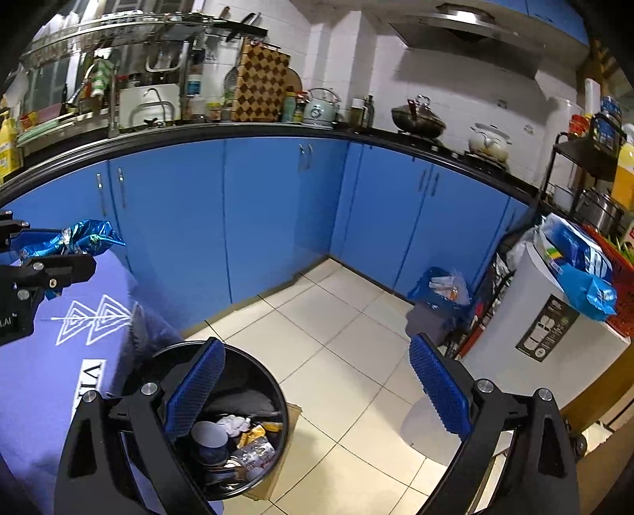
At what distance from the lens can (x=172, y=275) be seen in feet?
2.387

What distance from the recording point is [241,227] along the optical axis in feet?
2.893

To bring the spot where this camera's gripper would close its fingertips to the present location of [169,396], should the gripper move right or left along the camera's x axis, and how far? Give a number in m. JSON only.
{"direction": "left", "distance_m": 0.051}

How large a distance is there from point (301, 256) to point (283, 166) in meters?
0.517

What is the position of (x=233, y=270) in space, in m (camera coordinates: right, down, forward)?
(-0.338, 0.008, 0.955)

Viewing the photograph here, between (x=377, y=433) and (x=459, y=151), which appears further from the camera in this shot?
(x=459, y=151)

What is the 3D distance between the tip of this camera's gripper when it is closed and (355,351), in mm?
920

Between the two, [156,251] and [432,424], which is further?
[156,251]

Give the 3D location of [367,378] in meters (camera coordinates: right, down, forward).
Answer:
(0.201, 0.430, 0.874)

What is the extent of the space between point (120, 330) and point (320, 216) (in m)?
1.126

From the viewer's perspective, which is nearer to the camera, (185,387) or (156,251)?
(185,387)

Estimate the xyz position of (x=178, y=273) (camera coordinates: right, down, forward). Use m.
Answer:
(-0.477, 0.018, 0.745)

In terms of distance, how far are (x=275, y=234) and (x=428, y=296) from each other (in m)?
0.706

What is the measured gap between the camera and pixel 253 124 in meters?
0.702

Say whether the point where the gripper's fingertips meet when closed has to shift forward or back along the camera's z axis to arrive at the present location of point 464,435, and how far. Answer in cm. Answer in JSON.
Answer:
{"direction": "back", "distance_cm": 7.6}

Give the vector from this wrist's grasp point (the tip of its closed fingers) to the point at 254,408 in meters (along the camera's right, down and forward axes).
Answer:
(-0.121, 0.233, 0.275)

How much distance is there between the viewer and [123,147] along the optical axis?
41.3 cm

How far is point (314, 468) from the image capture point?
1.830 ft

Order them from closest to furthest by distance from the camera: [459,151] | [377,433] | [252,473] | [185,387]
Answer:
1. [185,387]
2. [252,473]
3. [377,433]
4. [459,151]

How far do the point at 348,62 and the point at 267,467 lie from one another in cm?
183.6

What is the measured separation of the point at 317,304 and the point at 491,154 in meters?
1.167

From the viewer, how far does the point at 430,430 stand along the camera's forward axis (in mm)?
561

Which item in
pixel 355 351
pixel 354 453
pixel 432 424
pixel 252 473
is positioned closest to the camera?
pixel 252 473

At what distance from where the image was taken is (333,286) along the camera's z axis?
52.63 inches

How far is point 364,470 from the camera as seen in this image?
1.832 feet

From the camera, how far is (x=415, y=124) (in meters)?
1.035

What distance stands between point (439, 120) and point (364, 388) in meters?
1.345
